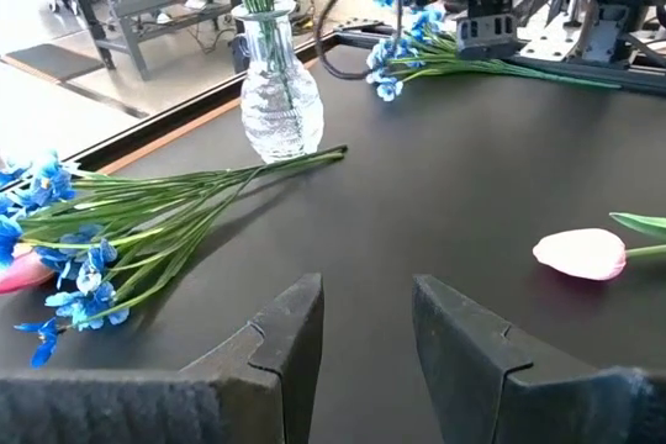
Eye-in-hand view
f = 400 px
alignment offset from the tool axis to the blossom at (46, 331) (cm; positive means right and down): (-16.7, +7.2)
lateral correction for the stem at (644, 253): right
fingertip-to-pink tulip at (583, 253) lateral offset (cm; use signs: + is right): +13.6
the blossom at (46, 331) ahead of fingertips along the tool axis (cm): 8.5
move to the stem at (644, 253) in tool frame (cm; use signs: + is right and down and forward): (+18.2, +4.5, +13.1)
